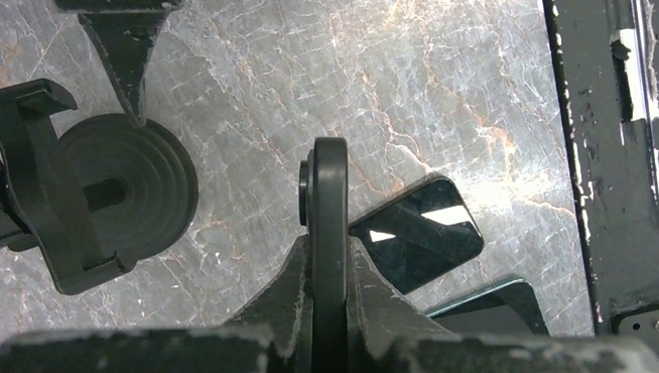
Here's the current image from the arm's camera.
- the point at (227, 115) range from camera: 33.2 cm
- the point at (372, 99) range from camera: 33.0 cm
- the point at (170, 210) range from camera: 32.8 cm
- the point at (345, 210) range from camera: 9.5 cm
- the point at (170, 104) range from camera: 33.1 cm
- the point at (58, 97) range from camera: 16.4 cm
